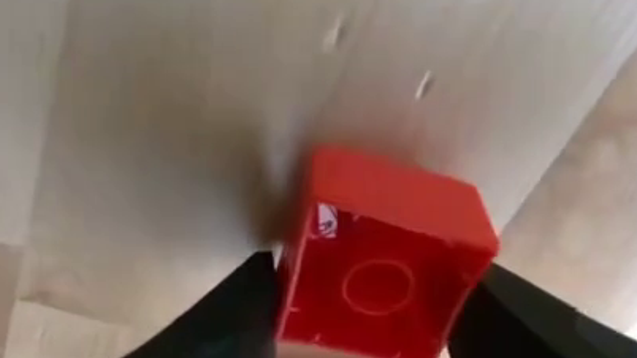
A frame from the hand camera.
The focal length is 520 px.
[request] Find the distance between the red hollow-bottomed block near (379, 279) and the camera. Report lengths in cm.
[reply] about 8.9 cm
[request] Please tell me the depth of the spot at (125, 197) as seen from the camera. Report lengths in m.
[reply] about 0.102 m
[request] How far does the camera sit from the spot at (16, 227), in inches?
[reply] about 4.1 in
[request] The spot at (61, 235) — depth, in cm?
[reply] about 10.5 cm
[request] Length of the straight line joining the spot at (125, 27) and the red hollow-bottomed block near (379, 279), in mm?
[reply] about 61 mm
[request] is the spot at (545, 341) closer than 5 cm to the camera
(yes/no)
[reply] no
